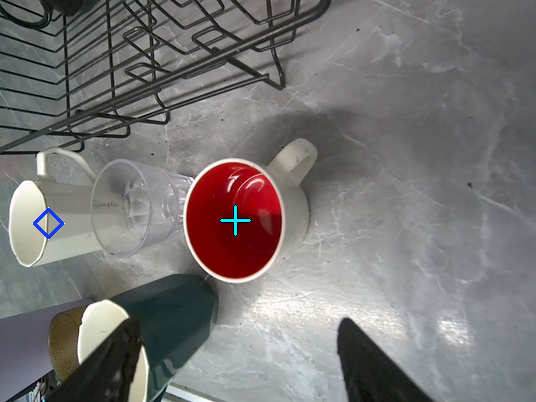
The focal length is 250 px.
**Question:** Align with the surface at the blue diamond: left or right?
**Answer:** left

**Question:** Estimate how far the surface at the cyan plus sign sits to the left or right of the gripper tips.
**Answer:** 0.3 centimeters right

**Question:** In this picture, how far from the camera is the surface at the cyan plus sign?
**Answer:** 25.7 centimeters

